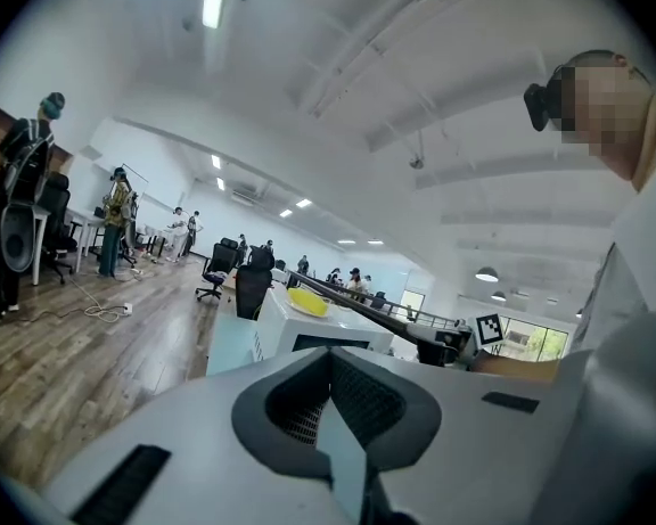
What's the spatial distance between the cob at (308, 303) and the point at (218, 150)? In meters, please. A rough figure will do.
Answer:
Just about 2.33 meters.
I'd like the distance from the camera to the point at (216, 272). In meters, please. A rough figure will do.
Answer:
About 2.69 meters from the camera.
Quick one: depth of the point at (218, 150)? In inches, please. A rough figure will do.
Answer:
Its depth is about 67 inches.
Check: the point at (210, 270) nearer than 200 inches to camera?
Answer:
Yes.
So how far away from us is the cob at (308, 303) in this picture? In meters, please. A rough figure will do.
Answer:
Looks like 0.50 meters.
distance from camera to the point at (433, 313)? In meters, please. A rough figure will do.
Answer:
Depth: 4.45 meters.
